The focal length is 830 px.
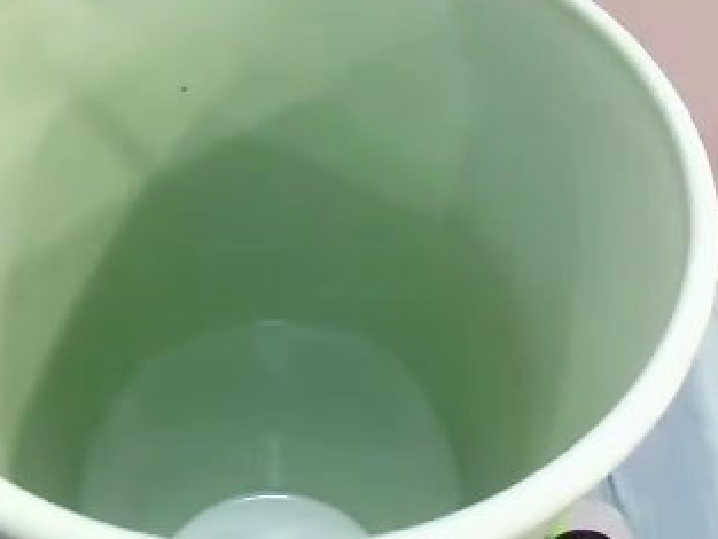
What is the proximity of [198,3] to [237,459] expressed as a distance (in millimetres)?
102

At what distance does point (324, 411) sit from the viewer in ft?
0.586

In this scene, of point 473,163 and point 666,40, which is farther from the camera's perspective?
point 666,40

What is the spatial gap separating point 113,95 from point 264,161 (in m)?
0.030

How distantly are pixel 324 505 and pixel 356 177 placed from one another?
0.083 meters

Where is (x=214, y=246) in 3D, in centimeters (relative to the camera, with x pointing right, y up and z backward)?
(-2.7, 0.4, -15.4)

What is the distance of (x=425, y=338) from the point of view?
0.527 ft

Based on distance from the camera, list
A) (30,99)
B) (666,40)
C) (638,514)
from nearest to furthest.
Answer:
1. (30,99)
2. (638,514)
3. (666,40)

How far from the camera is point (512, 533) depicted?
0.222 feet

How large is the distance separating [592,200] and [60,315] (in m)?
0.089

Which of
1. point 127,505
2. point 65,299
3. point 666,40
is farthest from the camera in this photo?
point 666,40

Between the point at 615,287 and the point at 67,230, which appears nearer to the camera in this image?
the point at 615,287

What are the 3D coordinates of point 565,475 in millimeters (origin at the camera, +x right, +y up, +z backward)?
(18, -18, -69)

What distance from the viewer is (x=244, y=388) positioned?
6.91 inches

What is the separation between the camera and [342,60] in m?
0.132

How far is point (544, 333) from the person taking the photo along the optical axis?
12.9 centimetres

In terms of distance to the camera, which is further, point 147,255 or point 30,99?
point 147,255

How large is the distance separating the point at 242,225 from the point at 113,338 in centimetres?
3.3

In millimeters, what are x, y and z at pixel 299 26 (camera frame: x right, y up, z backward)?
(-9, 39, -130)

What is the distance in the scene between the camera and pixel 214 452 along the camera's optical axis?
17.9cm

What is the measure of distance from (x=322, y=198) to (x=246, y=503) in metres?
0.079

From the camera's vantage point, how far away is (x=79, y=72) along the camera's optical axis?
12.0 cm

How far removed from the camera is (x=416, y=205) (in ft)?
0.473
